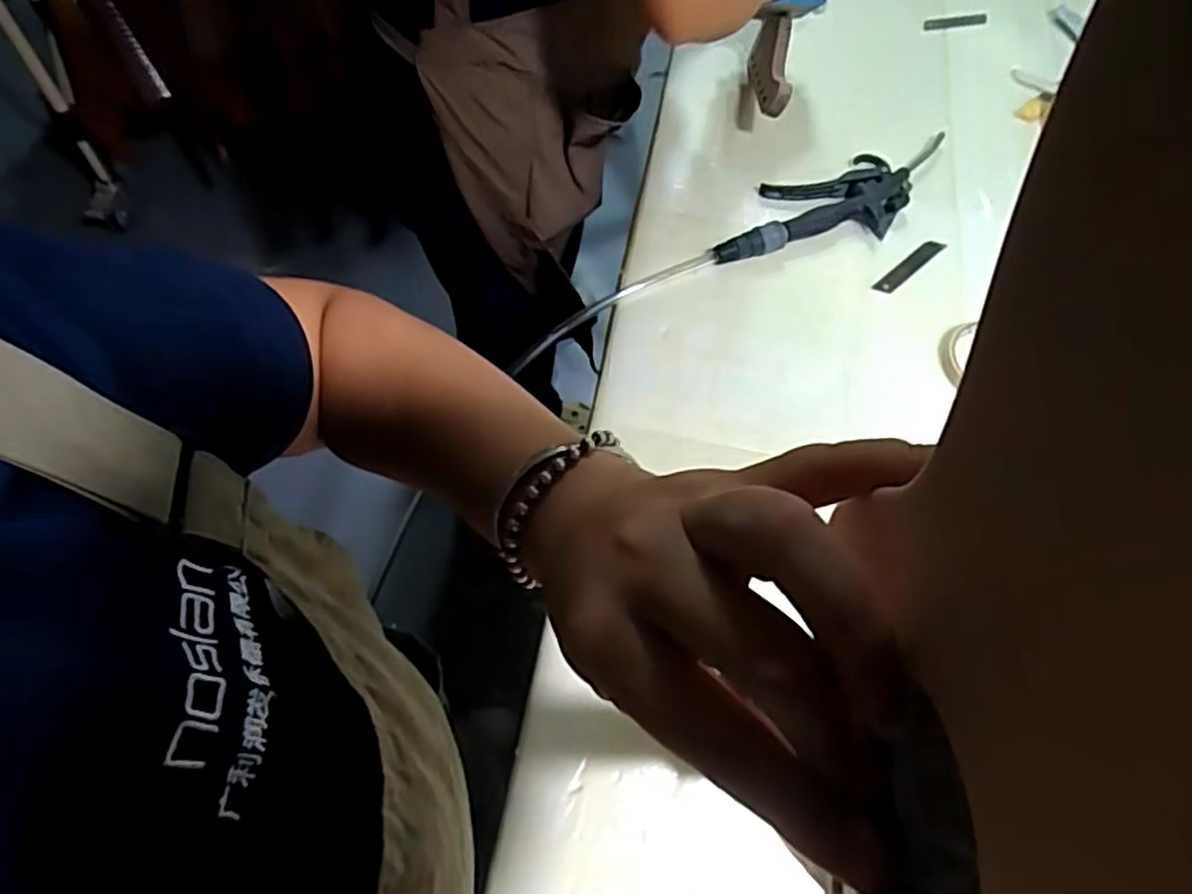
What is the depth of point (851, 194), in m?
0.711
